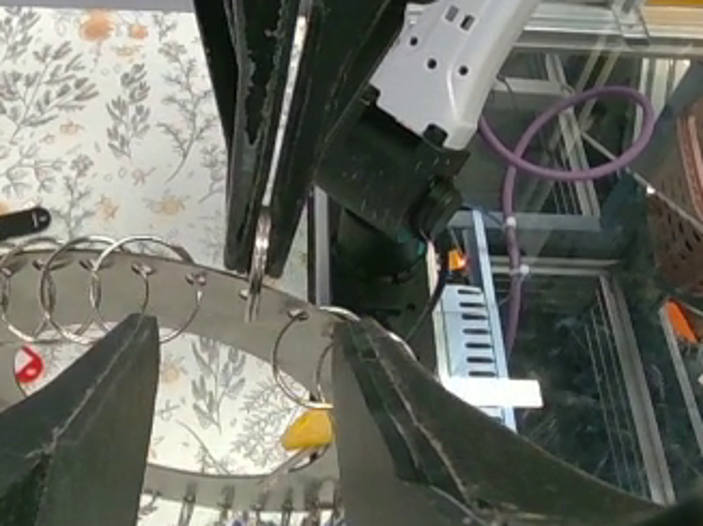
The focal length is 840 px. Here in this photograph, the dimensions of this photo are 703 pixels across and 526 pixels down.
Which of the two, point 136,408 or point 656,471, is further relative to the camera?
point 656,471

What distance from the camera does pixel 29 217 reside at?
595 mm

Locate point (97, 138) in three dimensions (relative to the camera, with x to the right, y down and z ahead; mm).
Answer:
(-204, -100, 653)

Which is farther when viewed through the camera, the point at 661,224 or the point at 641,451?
the point at 661,224

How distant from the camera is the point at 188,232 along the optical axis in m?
0.612

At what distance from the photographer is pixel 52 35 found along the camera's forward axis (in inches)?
28.01

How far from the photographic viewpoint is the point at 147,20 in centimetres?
73.6

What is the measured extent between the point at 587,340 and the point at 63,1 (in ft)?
1.860

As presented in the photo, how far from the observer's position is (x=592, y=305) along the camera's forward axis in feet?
2.041

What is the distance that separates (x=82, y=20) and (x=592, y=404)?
0.530 m

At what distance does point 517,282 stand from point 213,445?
0.251 metres

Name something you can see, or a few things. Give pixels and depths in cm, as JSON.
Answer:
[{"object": "black-tagged key", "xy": [16, 222], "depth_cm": 59.3}]

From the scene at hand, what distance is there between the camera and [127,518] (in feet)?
0.327

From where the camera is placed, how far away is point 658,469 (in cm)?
55.8

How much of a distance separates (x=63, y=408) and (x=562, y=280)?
0.569 meters

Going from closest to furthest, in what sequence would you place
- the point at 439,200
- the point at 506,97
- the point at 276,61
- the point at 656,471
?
1. the point at 276,61
2. the point at 439,200
3. the point at 656,471
4. the point at 506,97

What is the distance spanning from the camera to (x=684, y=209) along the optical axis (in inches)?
27.05

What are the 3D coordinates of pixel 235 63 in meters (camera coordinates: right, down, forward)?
(-0.025, -0.044, 0.180)
